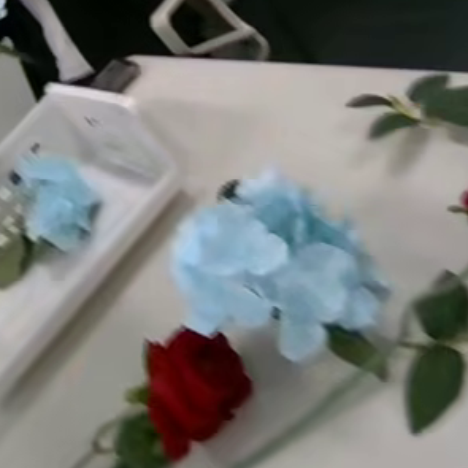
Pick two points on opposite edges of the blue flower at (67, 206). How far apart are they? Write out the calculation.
Physical size ≈ 8.6 cm
Edges: (25, 191), (92, 215)
Size in pixels = √((92 - 25)² + (215 - 191)²) = 71 px
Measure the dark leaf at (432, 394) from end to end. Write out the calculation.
Physical size ≈ 5.5 cm
Edges: (423, 431), (444, 346)
Size in pixels = √((444 - 423)² + (431 - 346)²) = 88 px
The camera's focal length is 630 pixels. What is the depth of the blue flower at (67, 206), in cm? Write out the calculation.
Depth = focal length · physical size / size in pixels = 630 · 8.6 / 71 = 76.3 cm
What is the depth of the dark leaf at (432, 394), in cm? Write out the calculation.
Depth = focal length · physical size / size in pixels = 630 · 5.5 / 88 = 39.4 cm
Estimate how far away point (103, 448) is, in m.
0.524
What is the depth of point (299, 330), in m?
0.411
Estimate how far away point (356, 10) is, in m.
2.210
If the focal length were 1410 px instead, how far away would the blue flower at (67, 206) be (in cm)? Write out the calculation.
Depth = focal length · physical size / size in pixels = 1410 · 8.6 / 71 = 170.8 cm
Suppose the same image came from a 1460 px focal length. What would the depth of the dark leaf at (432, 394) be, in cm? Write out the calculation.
Depth = focal length · physical size / size in pixels = 1460 · 5.5 / 88 = 91.2 cm
